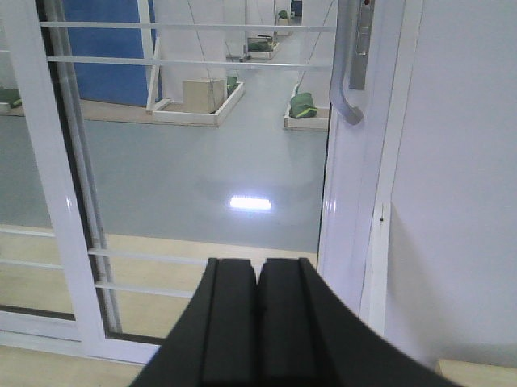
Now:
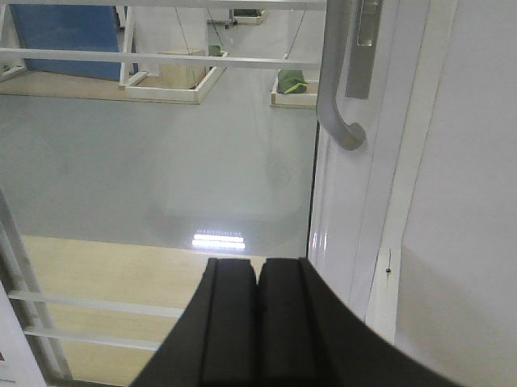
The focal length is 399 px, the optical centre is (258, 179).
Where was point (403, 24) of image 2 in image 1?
[385, 40]
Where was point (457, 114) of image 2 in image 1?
[424, 101]
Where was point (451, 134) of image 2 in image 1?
[421, 115]
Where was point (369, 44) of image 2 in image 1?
[364, 53]
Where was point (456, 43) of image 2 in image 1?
[420, 52]
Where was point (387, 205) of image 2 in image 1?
[379, 169]
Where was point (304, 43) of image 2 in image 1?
[321, 53]
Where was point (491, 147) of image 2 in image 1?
[449, 125]
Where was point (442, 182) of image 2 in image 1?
[417, 151]
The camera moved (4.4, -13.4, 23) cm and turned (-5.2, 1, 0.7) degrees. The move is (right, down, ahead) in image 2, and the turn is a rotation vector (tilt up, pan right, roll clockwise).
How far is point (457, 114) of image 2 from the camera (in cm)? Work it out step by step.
Match in image 1: (424, 101)
Lens distortion: small
Without the rotation = (424, 101) rotated by (5.2, -1, -0.7) degrees = (418, 61)
Shift in y = 61 − 114 = -53 px
Pixels from centre = 61 − 179 = -118 px
Depth = (focal length × move down − pixels from centre × move ahead) / shift = (399 × (-13.4) − (-118) × 23) / (-53) = (-5346.6 − (-2714)) / (-53) = -2632.6 / (-53) = 49.7 cm
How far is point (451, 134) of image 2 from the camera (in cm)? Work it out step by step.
Match in image 1: (421, 115)
Lens distortion: small
Without the rotation = (421, 115) rotated by (5.2, -1, -0.7) degrees = (415, 76)
Shift in y = 76 − 134 = -58 px
Pixels from centre = 76 − 179 = -103 px
Depth = (focal length × move down − pixels from centre × move ahead) / shift = (399 × (-13.4) − (-103) × 23) / (-58) = (-5346.6 − (-2369)) / (-58) = -2977.6 / (-58) = 51.3 cm
